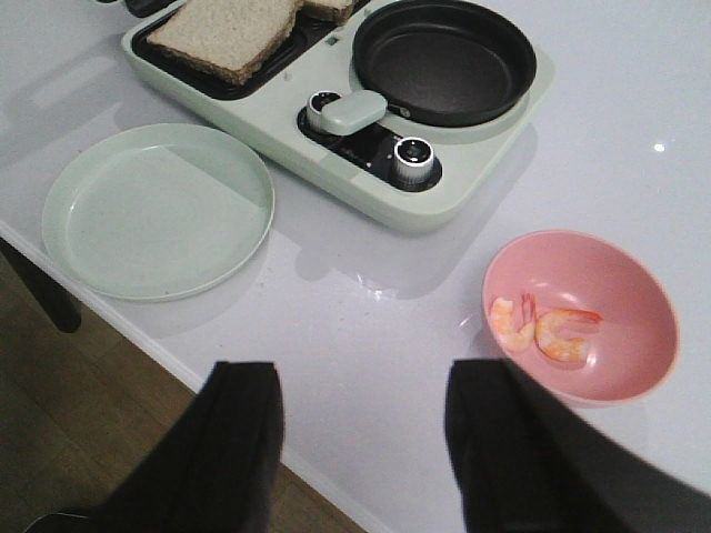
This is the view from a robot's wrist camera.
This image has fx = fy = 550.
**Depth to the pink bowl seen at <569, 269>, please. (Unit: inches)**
16.7 in

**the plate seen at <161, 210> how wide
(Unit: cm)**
18.1 cm

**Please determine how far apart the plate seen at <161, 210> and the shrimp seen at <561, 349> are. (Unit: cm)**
34.1 cm

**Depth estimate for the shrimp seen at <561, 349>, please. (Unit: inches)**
16.1 in

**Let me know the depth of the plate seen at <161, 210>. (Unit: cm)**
46.8 cm

